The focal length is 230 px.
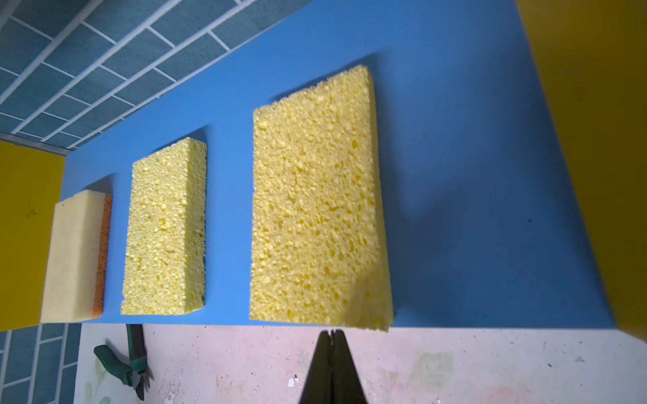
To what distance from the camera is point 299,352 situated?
0.286m

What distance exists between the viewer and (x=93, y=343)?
491mm

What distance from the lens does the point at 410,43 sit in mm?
124

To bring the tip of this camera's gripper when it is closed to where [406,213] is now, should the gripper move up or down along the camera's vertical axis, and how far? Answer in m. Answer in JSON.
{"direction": "up", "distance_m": 0.049}

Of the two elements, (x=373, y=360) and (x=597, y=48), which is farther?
(x=373, y=360)

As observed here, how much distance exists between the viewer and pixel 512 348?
20.3 centimetres

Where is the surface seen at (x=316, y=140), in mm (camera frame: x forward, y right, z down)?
(123, -7, -36)

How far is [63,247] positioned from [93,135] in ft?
1.463

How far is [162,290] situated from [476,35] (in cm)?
23.9

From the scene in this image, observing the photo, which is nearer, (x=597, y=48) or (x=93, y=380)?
(x=597, y=48)

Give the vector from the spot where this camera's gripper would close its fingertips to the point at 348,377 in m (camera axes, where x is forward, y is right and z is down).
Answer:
(-0.026, 0.007, -0.004)

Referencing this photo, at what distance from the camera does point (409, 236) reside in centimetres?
11.2

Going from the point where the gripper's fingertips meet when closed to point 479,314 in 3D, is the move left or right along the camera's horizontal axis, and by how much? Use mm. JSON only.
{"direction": "right", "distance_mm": 65}

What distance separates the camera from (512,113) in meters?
0.101

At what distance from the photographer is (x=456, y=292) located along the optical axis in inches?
3.99

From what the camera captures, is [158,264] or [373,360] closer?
[158,264]

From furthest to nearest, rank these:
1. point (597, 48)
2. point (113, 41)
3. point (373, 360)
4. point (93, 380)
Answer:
point (93, 380)
point (113, 41)
point (373, 360)
point (597, 48)

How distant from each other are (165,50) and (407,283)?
0.437 m

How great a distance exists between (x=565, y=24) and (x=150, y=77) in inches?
19.86

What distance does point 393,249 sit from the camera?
0.115 m

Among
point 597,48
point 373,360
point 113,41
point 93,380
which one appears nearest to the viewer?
point 597,48

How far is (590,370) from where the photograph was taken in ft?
0.594

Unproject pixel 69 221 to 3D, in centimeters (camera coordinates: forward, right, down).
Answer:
(22.7, -26.1, 0.9)

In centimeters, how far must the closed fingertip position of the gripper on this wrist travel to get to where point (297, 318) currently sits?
2.5

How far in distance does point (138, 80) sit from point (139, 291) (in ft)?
1.247

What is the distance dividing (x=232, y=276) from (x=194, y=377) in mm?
318

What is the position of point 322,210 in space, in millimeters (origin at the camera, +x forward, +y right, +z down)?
(117, -3, 0)
